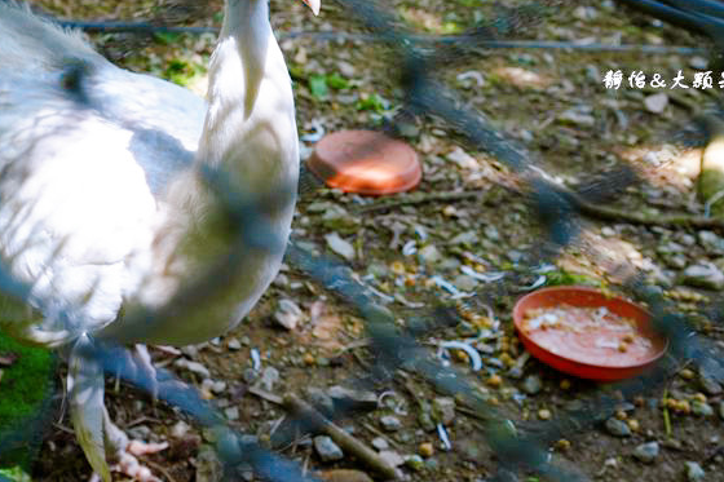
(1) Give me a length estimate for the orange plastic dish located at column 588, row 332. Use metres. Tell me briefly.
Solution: 0.20 m, roughly.
